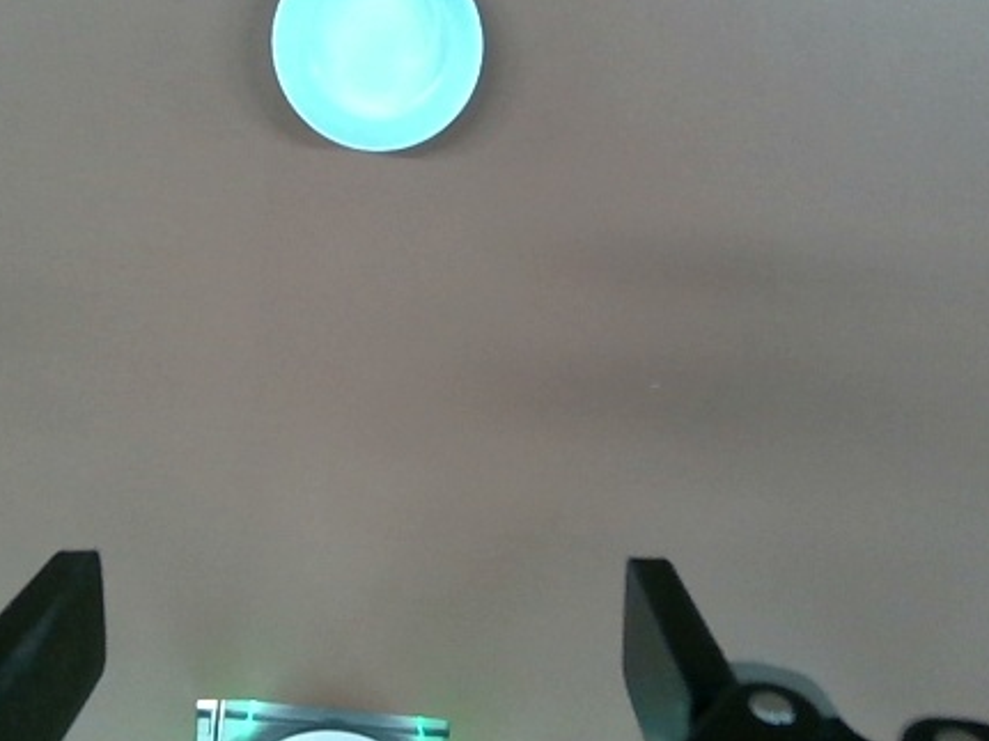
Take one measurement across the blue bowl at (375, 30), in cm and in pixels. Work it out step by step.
Actual span ≈ 12.5 cm
Edges: (274, 43), (483, 43)
Span in pixels = 483 − 274 = 209 px
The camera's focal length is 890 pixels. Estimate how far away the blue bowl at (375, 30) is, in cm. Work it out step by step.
Distance = focal length × actual span ÷ span in pixels = 890 × 12.5 ÷ 209 = 53.2 cm
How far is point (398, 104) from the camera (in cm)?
55.8
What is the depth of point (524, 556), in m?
0.655
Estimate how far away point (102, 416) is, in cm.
61.2
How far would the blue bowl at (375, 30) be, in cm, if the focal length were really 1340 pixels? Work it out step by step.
Distance = focal length × actual span ÷ span in pixels = 1340 × 12.5 ÷ 209 = 80.1 cm
